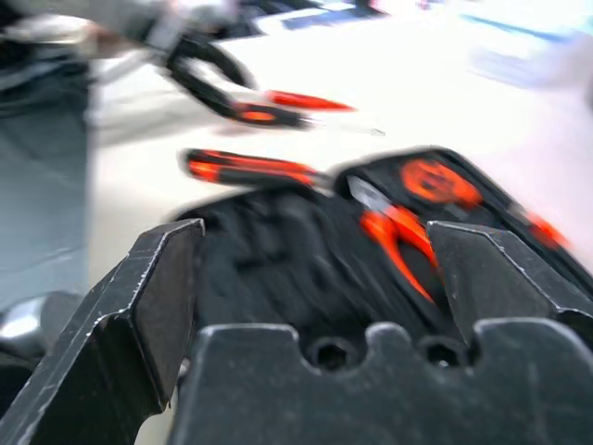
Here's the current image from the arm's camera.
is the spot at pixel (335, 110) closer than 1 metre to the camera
yes
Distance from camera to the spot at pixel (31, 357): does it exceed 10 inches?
yes
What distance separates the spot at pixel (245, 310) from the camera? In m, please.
0.255
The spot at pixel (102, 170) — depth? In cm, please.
39.5
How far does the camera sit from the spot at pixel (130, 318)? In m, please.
0.057
